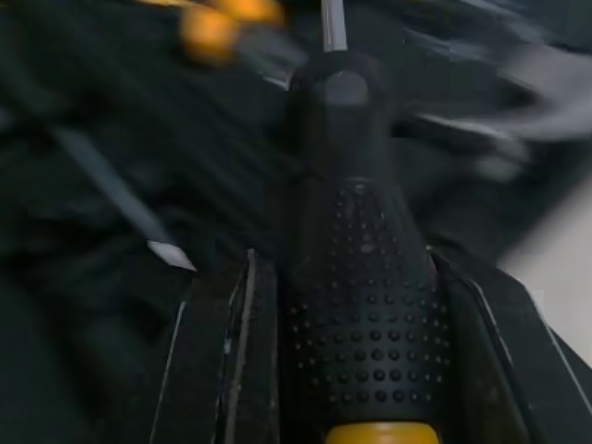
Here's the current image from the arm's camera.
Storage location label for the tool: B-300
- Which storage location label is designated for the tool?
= B-300
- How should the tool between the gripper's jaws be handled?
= Hold it firmly by its textured grip and keep the metal shaft directed away from people.
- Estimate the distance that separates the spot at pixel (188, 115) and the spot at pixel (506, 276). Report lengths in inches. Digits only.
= 5.2
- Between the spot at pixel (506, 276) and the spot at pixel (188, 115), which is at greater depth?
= spot at pixel (188, 115)
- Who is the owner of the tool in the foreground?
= The photo cannot show that.
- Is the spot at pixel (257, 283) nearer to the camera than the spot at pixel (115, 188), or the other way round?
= spot at pixel (257, 283)
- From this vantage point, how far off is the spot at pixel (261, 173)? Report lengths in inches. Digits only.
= 6.6
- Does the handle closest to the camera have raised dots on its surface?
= Yes, it does.
